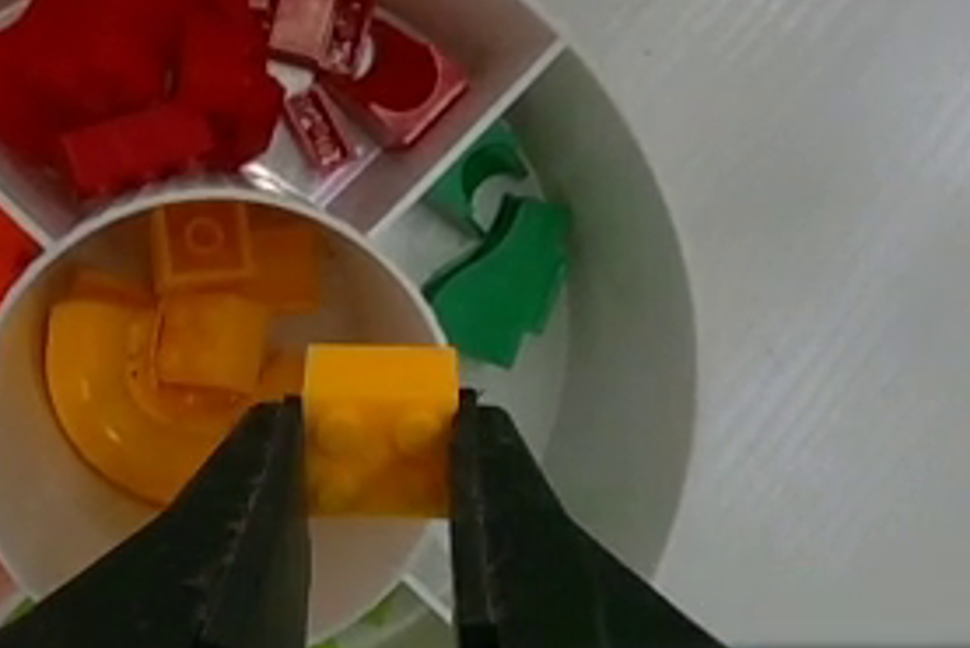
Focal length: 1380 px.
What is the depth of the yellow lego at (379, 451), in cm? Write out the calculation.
Real size ≈ 1.8 cm
Edge pixels: (379, 345), (379, 520)
Size in the image = 520 - 345 = 175 px
Distance = focal length × real size / size in the image = 1380 × 1.8 / 175 = 14.2 cm
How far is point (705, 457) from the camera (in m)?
0.310
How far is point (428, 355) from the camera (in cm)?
14.5
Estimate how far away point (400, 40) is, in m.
0.232
